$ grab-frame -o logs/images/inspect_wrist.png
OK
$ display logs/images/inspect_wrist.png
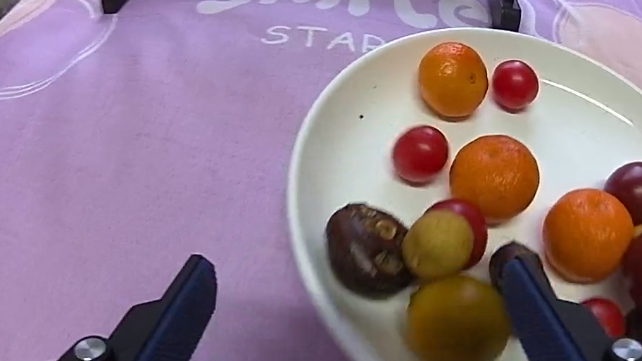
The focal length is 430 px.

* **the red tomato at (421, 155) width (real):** 3.1 centimeters
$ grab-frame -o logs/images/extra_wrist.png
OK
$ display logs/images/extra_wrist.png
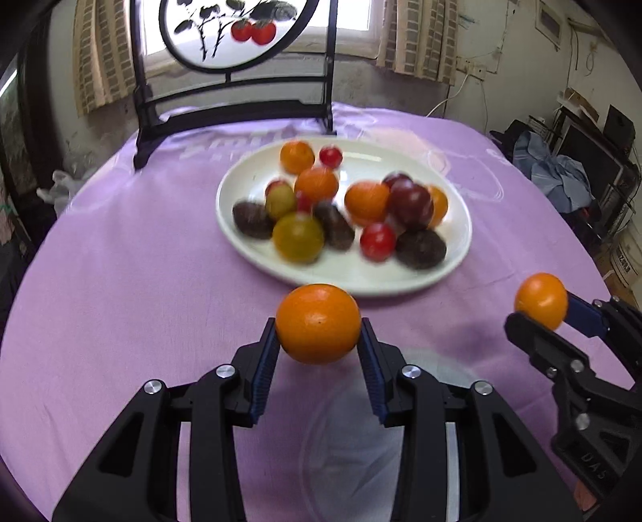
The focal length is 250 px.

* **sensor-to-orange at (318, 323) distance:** 9.8 centimeters
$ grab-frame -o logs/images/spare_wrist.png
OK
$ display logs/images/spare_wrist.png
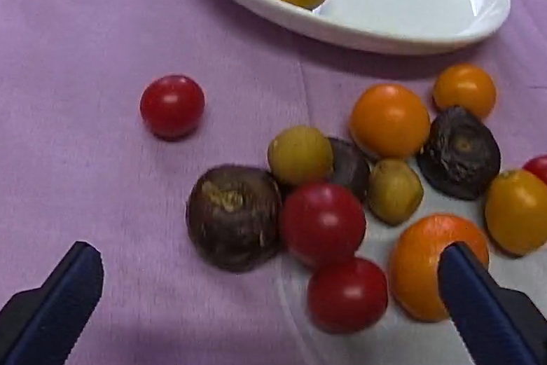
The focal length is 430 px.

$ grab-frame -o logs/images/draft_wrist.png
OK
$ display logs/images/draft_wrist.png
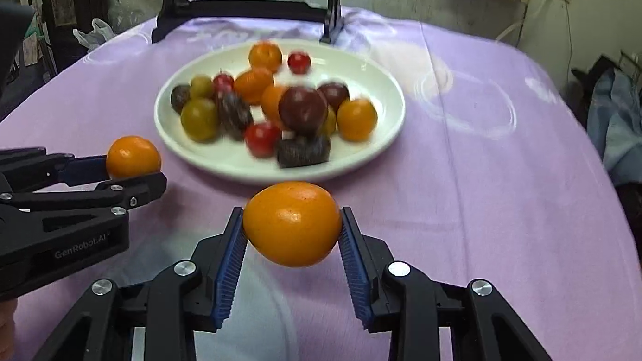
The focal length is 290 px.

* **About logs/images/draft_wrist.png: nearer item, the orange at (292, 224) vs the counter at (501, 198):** the orange
